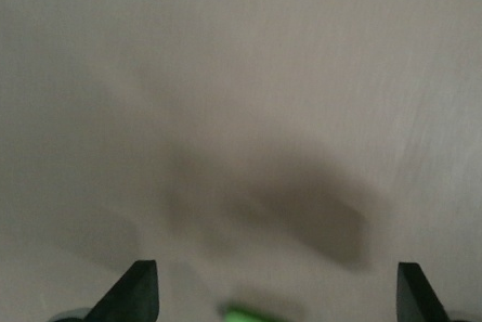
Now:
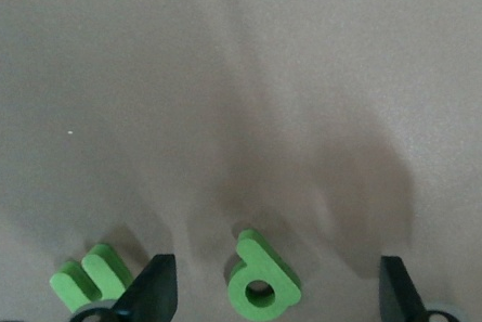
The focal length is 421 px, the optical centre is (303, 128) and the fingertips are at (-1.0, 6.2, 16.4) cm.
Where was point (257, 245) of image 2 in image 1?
[246, 317]
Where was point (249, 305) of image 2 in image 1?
out of view
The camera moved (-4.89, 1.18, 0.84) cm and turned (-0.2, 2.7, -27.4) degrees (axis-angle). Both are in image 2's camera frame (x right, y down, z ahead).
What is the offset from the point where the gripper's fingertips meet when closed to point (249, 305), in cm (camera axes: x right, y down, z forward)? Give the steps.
Same point in image 1: out of view, so can't triangulate
Depth ≈ 15.7 cm
Right of the camera = (x − centre x) × depth ÷ focal length = (249 − 303) × 15.7 ÷ 421 = -2.0 cm
Down from the camera = (y − centre y) × depth ÷ focal length = (305 − 128) × 15.7 ÷ 421 = 6.6 cm
From the fingertips = (right, down, depth) − fingertips = (-2.0, 6.6, 15.7) − (-1.0, 6.2, 16.4) = (-1.0, 0.4, -0.7) cm
Would closing now pinch that exact spot? yes
